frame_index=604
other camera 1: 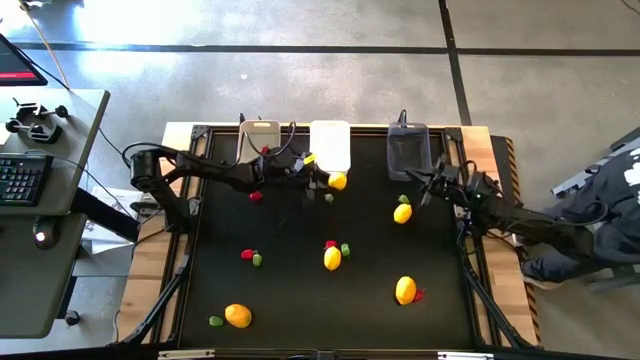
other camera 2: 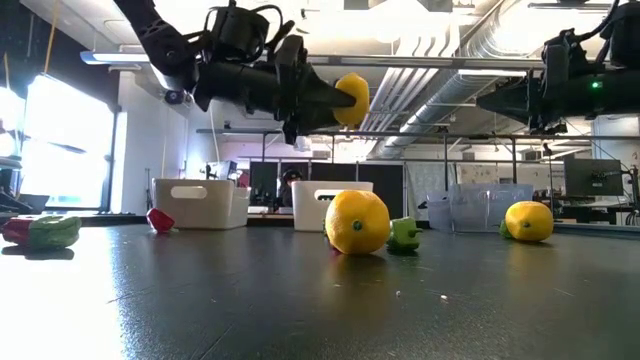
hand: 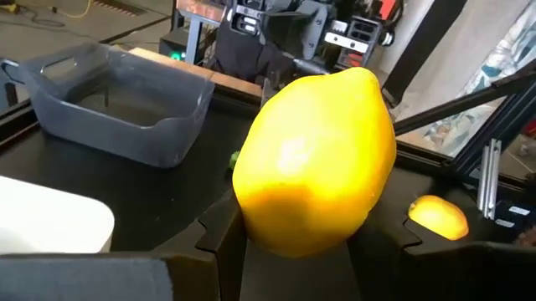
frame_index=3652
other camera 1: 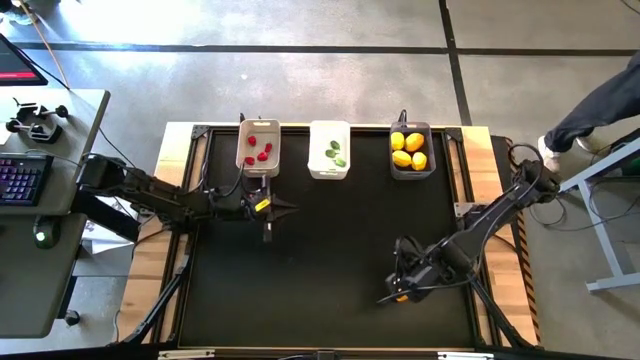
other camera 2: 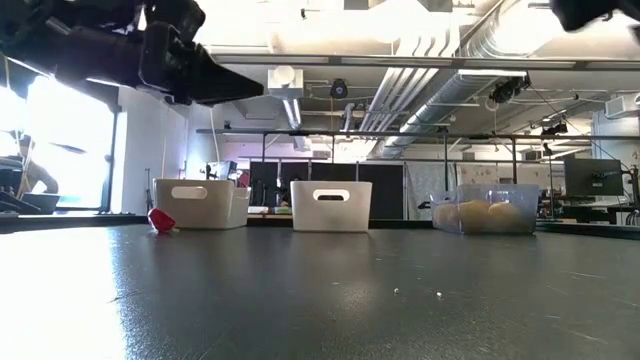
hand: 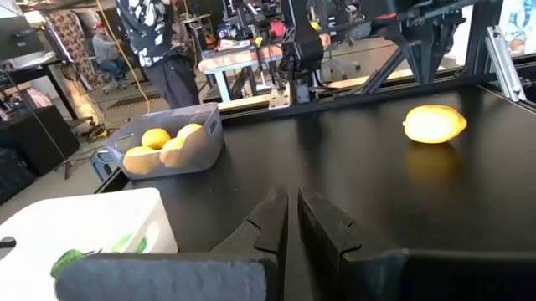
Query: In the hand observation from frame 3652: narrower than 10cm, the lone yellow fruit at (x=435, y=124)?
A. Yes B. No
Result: A
